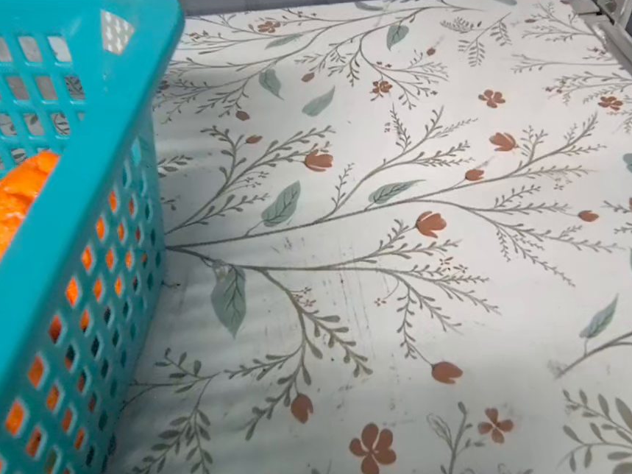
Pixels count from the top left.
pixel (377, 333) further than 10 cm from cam yes
